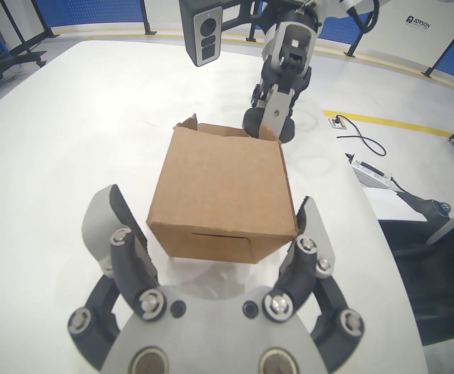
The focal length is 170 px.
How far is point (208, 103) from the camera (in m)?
0.293
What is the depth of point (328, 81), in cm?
173.9
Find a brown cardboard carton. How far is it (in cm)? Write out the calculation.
Position in the image: (222, 203)
Edge pixels: (158, 180), (293, 209)
Apparent span = sqrt((293 - 158)^2 + (209 - 180)^2) = 138 px
Actual span: about 8.1 cm
Depth = focal length * actual span / apparent span = 170 * 8.1 / 138 = 10.0 cm
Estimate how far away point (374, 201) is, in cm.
51.3
